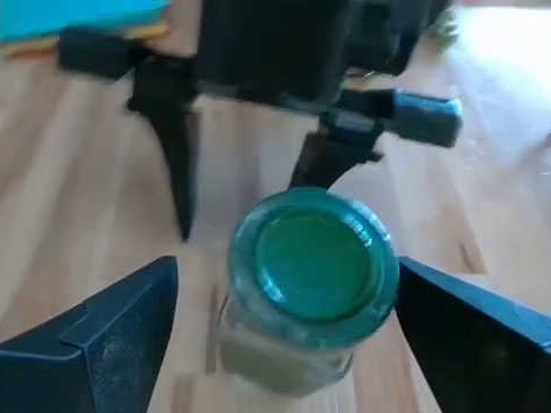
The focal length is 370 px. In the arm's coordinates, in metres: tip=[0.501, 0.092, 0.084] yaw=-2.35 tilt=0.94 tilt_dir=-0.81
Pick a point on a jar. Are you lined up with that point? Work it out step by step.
Jar: at (313, 267)
Going straight down, the gripper lands at: (286, 270)
Offset right in the picture ≈ 0.003 m
Offset up in the picture ≈ -0.009 m
Picture right, in the arm's axes = (cos(yaw), sin(yaw)) = (cos(-2.35), sin(-2.35)) = (-0.703, -0.711)
Picture up, in the arm's axes = (-sin(yaw), cos(yaw)) = (0.711, -0.703)
Move = offset right × picture right + offset up × picture up = 0.003 × (-0.703, -0.711) + (-0.009) × (0.711, -0.703) = (-0.009, 0.004) m
New position = tip + move = (0.501, 0.092) + (-0.009, 0.004) = (0.492, 0.096) m
Length of the move = √((-0.009)² + 0.004²) = 0.010 m
Lined up (within 0.02 m)? 0.010 < 0.02, so yes
